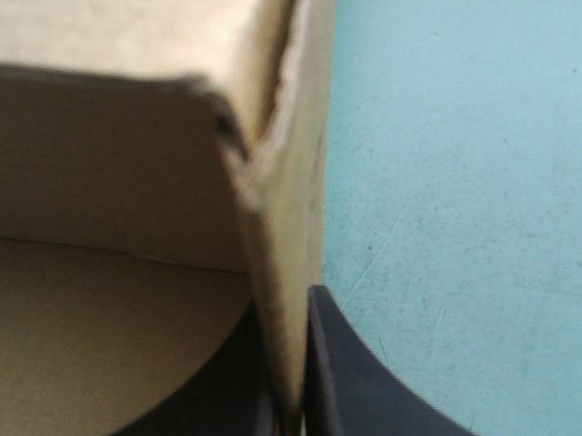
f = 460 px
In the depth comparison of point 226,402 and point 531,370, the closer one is point 226,402.
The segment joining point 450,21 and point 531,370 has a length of 27.1 cm.
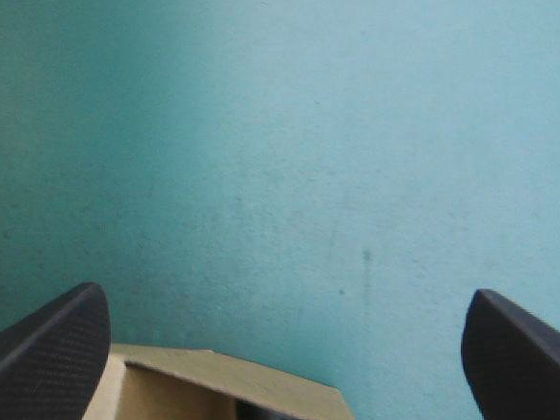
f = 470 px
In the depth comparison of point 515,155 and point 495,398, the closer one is point 495,398.
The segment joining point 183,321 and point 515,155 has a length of 31.9 cm.
